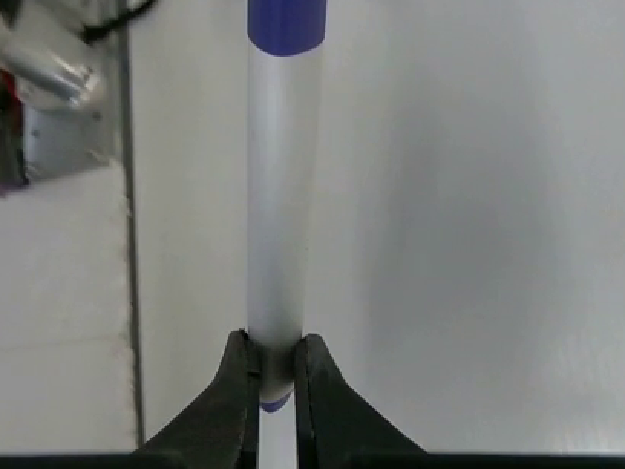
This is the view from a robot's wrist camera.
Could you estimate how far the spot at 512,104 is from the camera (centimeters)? about 35.5 centimeters
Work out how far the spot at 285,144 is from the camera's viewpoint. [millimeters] about 110 millimeters
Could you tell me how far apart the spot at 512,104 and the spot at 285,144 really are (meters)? about 0.279 meters
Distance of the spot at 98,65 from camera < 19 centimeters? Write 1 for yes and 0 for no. 0
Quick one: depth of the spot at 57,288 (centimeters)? about 44.2 centimeters
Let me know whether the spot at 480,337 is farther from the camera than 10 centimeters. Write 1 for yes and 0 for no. 1
